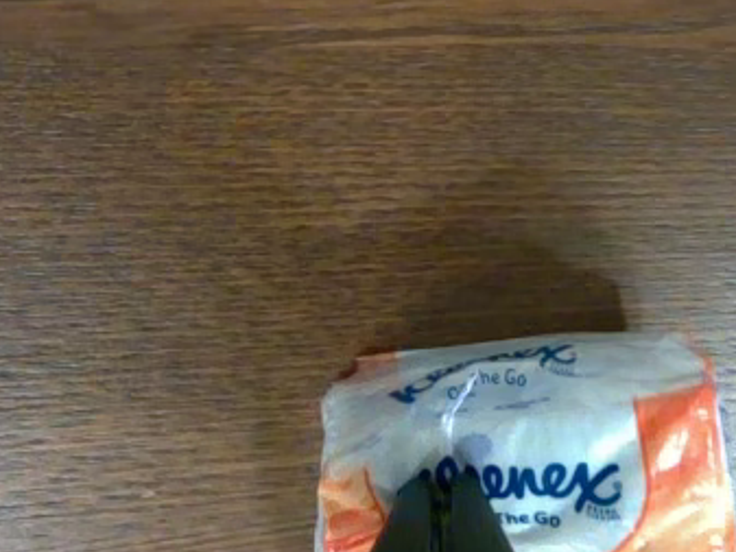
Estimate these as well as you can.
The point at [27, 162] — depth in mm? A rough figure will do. It's about 98mm away.
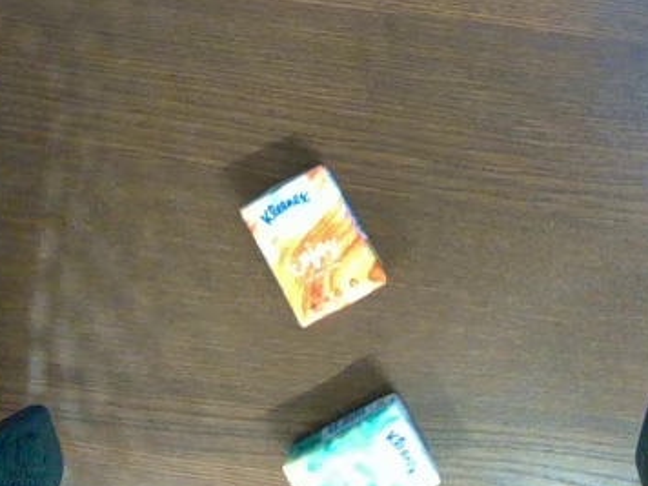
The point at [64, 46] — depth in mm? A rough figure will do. It's about 354mm away.
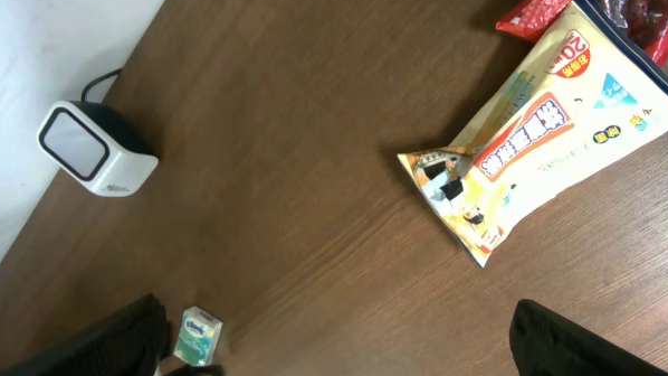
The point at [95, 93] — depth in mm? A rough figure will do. It's about 535mm away.
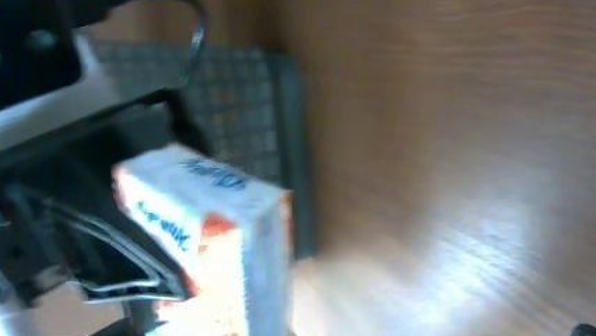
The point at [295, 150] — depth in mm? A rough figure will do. It's about 674mm away.
